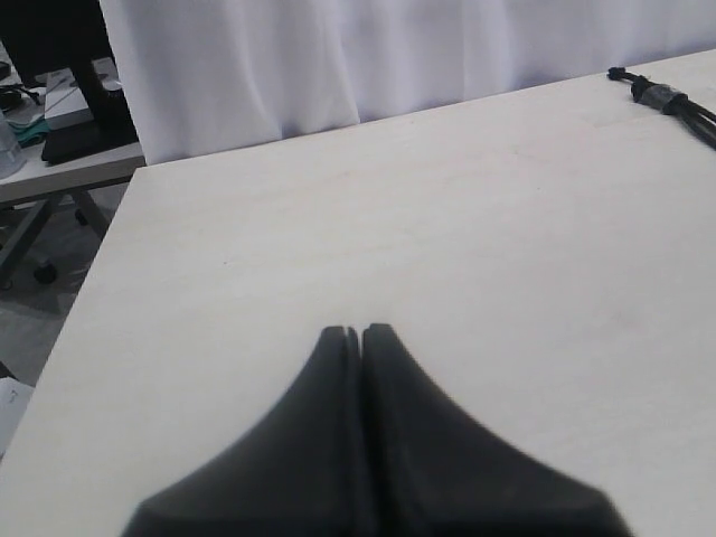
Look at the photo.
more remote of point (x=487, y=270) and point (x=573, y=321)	point (x=487, y=270)
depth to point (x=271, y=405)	0.34 meters
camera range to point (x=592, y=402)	0.30 meters
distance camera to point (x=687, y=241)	0.40 meters
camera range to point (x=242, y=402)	0.34 meters
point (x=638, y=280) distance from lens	0.37 meters
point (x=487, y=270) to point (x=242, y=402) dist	0.20 meters
